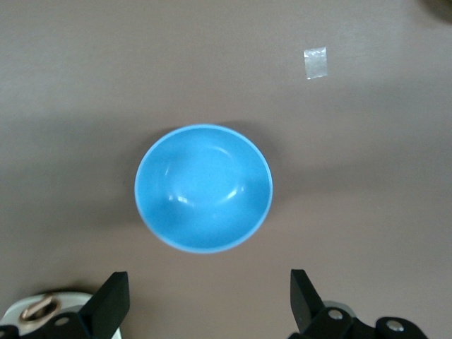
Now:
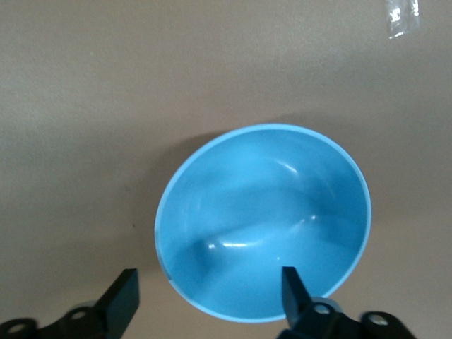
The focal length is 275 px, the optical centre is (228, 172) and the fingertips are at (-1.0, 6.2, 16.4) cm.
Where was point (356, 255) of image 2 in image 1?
[262, 215]
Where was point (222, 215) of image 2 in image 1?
[182, 181]
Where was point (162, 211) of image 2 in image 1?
[140, 173]
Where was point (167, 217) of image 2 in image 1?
[143, 178]
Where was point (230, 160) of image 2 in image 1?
[189, 144]
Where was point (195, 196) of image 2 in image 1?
[163, 166]
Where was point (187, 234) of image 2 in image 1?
[157, 192]
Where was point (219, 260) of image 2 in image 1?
[180, 211]
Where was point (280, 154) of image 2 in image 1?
[223, 146]
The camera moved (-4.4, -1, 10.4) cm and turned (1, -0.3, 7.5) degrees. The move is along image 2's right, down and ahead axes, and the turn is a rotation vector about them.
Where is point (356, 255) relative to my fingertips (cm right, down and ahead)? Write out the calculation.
Same point in image 1: (262, 215)
Lens distortion: small
Without the rotation = (262, 215) rotated by (-1, 0.3, -7.5) degrees = (269, 215)
Parallax in x = 269 - 356 = -87 px
Pixels from centre = 269 - 228 = 41 px
Depth = (focal length * move right - pixels from centre * move ahead) / parallax = (275 * (-4.4) - 41 * 10.4) / (-87) = (-1210 - 426.4) / (-87) = -1636.4 / (-87) = 18.8 cm
Right of the camera = (x - centre x) * depth / focal length = (356 - 228) * 18.8 / 275 = 8.8 cm
Down from the camera = (y - centre y) * depth / focal length = (255 - 172) * 18.8 / 275 = 5.7 cm
From the fingertips = (right, down, depth) - fingertips = (8.8, 5.7, 18.8) - (-1.0, 6.2, 16.4) = (9.8, -0.5, 2.4) cm
Between the fingers? no
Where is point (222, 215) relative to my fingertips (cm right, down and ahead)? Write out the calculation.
Same point in image 1: (182, 181)
Lens distortion: small
Without the rotation = (182, 181) rotated by (-1, 0.3, -7.5) degrees = (185, 192)
Parallax in x = 185 - 222 = -37 px
Pixels from centre = 185 - 228 = -43 px
Depth = (focal length * move right - pixels from centre * move ahead) / parallax = (275 * (-4.4) - (-43) * 10.4) / (-37) = (-1210 - (-447.2)) / (-37) = -762.8 / (-37) = 20.6 cm
Right of the camera = (x - centre x) * depth / focal length = (222 - 228) * 20.6 / 275 = -0.4 cm
Down from the camera = (y - centre y) * depth / focal length = (215 - 172) * 20.6 / 275 = 3.2 cm
From the fingertips = (right, down, depth) - fingertips = (-0.4, 3.2, 20.6) - (-1.0, 6.2, 16.4) = (0.6, -3.0, 4.2) cm
Between the fingers? no
